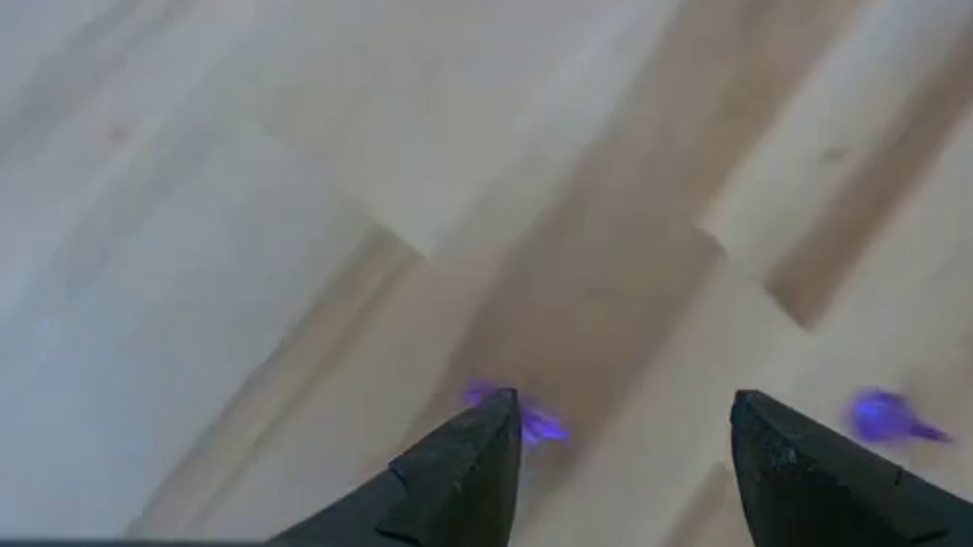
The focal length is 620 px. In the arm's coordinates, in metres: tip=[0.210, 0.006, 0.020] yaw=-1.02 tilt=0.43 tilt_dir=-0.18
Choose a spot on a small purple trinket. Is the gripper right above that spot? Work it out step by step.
Small purple trinket: at (885, 421)
Where the gripper would land: (576, 393)
Offset right in the picture ~ 0.090 m
Offset up in the picture ~ -0.013 m
Picture right, in the arm's axes = (cos(yaw), sin(yaw)) = (cos(-1.02), sin(-1.02)) = (0.523, -0.852)
Picture up, in the arm's axes = (-sin(yaw), cos(yaw)) = (0.852, 0.523)
Move = offset right * picture right + offset up * picture up = 0.090 * (0.523, -0.852) + (-0.013) * (0.852, 0.523) = (0.036, -0.083) m
New position = tip + move = (0.210, 0.006) + (0.036, -0.083) = (0.246, -0.077) m
Distance to move = sqrt(0.036**2 + (-0.083)**2) = 0.090 m
Lined up (within 0.02 m)? 0.090 >= 0.02, so no
